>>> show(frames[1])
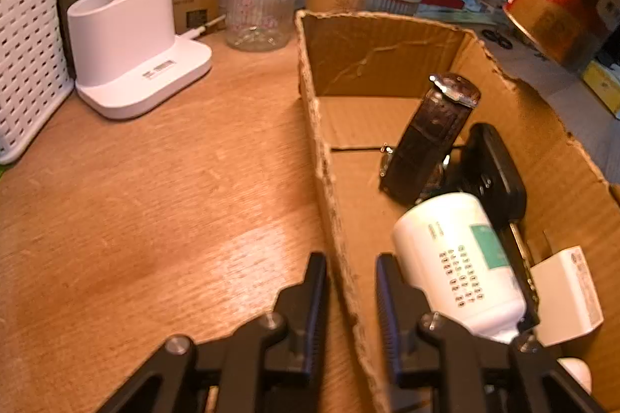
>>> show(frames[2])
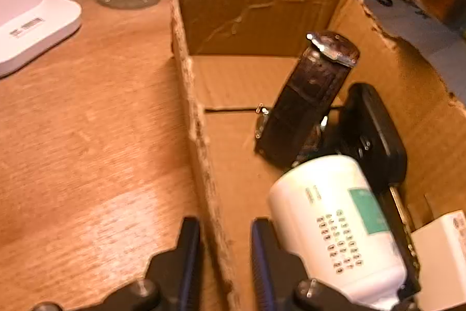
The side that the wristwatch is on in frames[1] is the right.
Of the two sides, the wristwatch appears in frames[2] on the right.
